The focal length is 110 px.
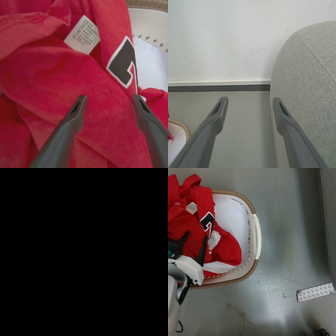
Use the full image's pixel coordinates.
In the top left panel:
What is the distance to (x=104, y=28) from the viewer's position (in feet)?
0.34

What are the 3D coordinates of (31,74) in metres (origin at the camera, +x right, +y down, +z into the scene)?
(-0.042, -0.008, 0.103)

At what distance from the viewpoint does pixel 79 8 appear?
106 millimetres

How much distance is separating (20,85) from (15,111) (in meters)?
0.03

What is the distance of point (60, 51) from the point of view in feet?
0.34

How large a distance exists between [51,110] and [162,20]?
17.7cm

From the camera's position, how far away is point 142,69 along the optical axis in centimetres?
17.8

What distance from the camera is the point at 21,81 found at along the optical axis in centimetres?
10.2

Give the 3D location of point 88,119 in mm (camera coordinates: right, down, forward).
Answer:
(4, 31, 99)

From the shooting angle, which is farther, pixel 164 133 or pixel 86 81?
pixel 86 81

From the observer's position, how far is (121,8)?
4.24 inches

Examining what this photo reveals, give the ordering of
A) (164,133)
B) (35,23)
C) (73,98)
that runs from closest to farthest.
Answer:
(164,133)
(35,23)
(73,98)

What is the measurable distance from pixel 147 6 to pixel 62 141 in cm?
17.0

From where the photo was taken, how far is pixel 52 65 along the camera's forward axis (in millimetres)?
104

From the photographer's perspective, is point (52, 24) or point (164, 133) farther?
point (52, 24)

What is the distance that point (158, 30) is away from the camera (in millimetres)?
152

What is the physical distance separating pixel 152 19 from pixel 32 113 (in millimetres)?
182

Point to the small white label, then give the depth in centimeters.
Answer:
[82,34], 11.1 centimeters
